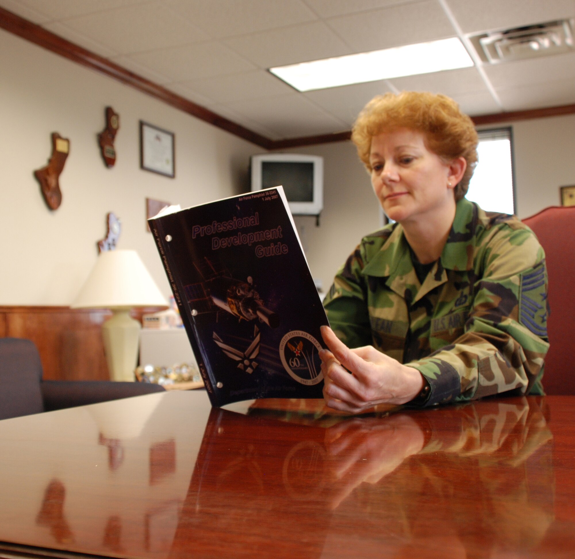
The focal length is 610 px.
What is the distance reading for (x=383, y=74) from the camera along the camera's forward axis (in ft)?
14.8

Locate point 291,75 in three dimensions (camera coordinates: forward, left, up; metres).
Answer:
(4.50, -0.03, 1.50)

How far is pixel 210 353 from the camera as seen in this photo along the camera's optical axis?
1007 millimetres

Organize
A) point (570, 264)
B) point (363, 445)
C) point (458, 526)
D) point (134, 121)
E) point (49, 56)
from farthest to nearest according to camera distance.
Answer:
point (134, 121), point (49, 56), point (570, 264), point (363, 445), point (458, 526)

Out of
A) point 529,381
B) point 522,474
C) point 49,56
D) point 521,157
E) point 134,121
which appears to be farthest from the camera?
point 521,157

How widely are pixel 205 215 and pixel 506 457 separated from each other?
1.69 ft

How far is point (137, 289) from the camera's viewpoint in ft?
11.0

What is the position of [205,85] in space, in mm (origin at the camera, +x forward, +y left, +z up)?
(4531, 603, 1436)

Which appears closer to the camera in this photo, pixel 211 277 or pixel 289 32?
pixel 211 277

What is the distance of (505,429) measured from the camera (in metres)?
0.73

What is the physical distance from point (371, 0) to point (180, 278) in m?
2.88

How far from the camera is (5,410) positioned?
5.48 ft

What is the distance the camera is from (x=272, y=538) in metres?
0.37

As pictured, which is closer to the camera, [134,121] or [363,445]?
[363,445]

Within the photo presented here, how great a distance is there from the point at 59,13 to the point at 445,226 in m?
2.80

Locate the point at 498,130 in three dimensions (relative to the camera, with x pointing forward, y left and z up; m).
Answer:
(5.62, -1.94, 1.37)

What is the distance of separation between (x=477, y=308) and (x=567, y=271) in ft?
1.38

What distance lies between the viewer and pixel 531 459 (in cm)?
56

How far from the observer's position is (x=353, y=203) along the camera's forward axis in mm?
6062

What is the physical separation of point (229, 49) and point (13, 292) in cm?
199

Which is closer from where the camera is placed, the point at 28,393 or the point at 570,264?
the point at 570,264

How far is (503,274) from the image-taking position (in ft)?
3.92

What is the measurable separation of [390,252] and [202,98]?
3.64 metres
